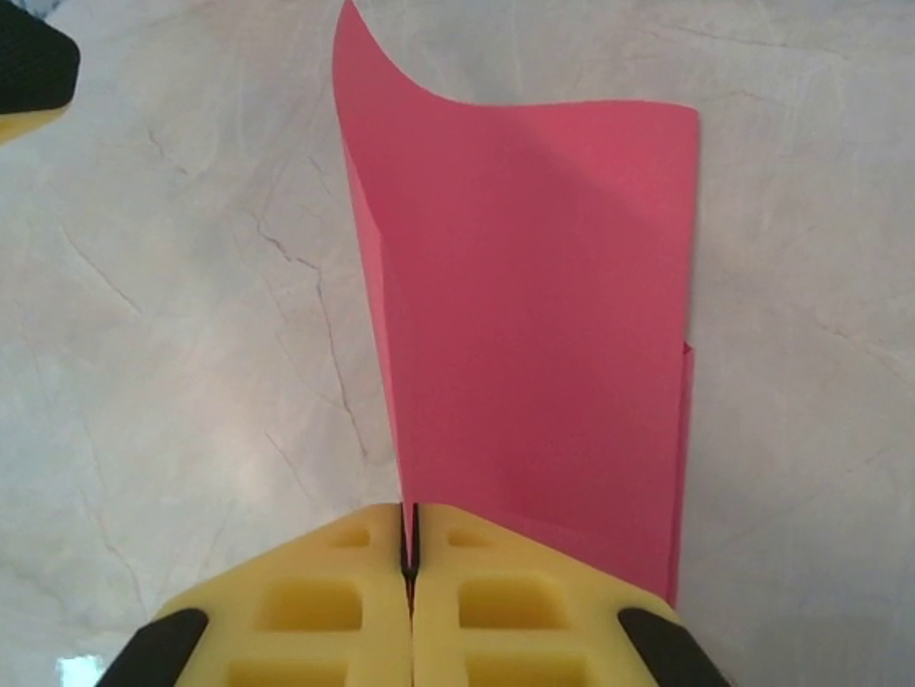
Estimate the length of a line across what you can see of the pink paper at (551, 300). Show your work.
True size ≈ 7.5 cm
Endpoints: (368, 295), (685, 304)
Size in pixels = √((685 - 368)² + (304 - 295)²) = 317 px
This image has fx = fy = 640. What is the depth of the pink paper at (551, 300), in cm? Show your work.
Distance from the camera = focal length · true size / size in pixels = 640 · 7.5 / 317 = 15.1 cm
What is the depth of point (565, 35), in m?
0.179
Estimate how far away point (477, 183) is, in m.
0.162
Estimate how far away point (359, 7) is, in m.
0.239
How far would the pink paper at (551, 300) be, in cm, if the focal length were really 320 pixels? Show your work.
Distance from the camera = focal length · true size / size in pixels = 320 · 7.5 / 317 = 7.6 cm
